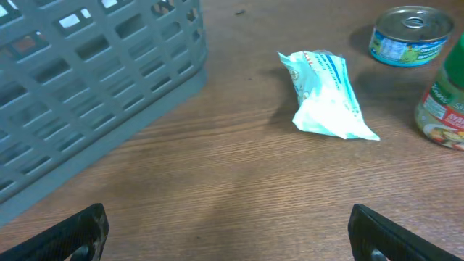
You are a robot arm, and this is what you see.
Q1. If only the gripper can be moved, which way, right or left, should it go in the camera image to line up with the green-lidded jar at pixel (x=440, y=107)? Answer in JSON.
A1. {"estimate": "right"}

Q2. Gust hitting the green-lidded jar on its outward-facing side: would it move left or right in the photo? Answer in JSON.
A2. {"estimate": "left"}

